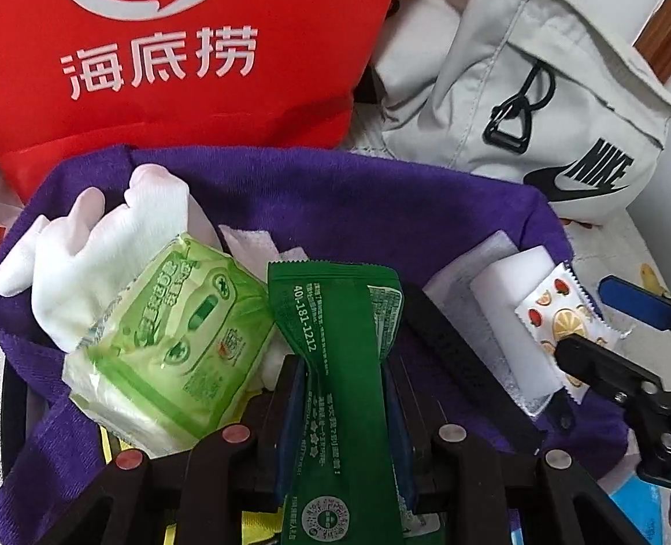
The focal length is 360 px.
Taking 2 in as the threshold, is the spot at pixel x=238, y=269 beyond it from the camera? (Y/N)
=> Y
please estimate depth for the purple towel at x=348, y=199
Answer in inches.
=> Approximately 8.3 in
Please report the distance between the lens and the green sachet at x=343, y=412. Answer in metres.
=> Approximately 0.098 m
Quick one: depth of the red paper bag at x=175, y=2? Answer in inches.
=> Approximately 4.2 in
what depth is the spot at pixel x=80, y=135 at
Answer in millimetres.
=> Approximately 145 mm
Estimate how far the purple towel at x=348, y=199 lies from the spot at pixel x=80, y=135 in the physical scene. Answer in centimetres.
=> Approximately 16.3 cm
